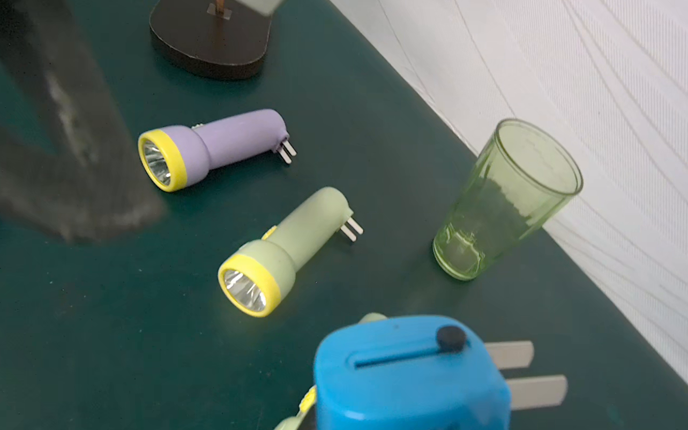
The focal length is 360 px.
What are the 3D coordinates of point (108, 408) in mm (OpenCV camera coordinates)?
(-135, 105, 228)

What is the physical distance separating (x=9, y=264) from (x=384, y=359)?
0.951 feet

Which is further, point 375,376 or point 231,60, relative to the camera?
point 231,60

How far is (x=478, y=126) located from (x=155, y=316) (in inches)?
17.82

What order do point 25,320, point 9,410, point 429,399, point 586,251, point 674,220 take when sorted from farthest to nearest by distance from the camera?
point 586,251 > point 674,220 > point 25,320 > point 9,410 > point 429,399

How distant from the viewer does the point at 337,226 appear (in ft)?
1.090

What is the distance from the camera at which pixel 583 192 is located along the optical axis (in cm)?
43.3

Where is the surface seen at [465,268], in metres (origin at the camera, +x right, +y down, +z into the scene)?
(0.125, 0.050, 0.351)

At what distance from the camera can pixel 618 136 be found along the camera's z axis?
388mm

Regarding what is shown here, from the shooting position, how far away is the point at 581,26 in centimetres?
38.4

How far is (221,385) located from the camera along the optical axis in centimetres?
25.2

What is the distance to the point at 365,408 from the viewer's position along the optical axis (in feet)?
0.202

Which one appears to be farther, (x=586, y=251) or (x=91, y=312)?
(x=586, y=251)

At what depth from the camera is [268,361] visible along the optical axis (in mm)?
270

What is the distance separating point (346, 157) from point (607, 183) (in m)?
0.324

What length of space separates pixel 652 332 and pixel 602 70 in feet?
1.002

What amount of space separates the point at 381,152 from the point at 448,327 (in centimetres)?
40.3

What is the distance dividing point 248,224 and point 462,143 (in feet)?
1.192

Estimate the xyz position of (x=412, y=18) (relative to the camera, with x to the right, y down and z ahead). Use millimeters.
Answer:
(109, -282, 549)

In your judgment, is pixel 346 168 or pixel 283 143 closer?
pixel 283 143

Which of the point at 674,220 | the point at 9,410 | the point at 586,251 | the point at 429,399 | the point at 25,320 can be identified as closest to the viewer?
the point at 429,399

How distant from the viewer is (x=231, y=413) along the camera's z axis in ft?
0.797

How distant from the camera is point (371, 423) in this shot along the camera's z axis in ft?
0.198
